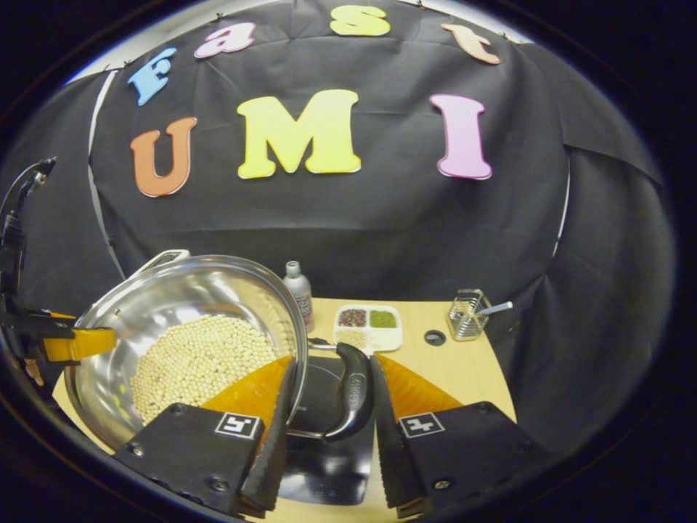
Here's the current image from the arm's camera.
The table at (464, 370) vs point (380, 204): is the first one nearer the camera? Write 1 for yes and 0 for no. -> 1
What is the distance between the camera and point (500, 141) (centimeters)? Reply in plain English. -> Close to 50.0 centimetres.
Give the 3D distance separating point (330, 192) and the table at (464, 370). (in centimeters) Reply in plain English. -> Straight line: 61.4 centimetres.
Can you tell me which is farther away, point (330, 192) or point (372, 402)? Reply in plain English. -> Point (330, 192) is farther.
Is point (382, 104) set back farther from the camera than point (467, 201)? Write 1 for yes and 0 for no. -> 0
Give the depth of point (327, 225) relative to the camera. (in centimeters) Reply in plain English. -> It's 67.9 centimetres away.
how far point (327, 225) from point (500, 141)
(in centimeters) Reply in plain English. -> They're about 63.1 centimetres apart.
